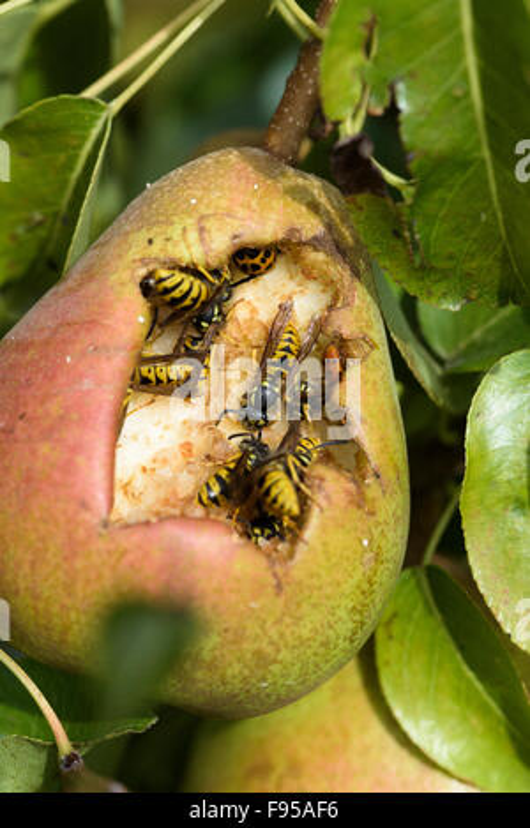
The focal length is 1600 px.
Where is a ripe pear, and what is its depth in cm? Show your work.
Location: (318, 745)
Endpoints: (191, 752), (470, 788)
Span in pixels = √((470 - 191)² + (788 - 752)²) = 281 px
True span ≈ 3.5 cm
Depth = focal length · true span / span in pixels = 1600 · 3.5 / 281 = 19.9 cm
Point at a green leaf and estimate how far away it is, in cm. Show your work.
Location: (419, 353)
Endpoints: (373, 263), (460, 412)
Span in pixels = √((460 - 373)² + (412 - 263)²) = 173 px
True span ≈ 2.1 cm
Depth = focal length · true span / span in pixels = 1600 · 2.1 / 173 = 19.4 cm
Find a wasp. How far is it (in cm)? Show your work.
Location: (276, 368)
Endpoints: (249, 428), (292, 302)
Span in pixels = √((292 - 249)² + (428 - 302)²) = 133 px
True span ≈ 1.5 cm
Depth = focal length · true span / span in pixels = 1600 · 1.5 / 133 = 18.0 cm
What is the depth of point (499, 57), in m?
0.166
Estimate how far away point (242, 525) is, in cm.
16.8
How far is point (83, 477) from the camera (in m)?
0.163
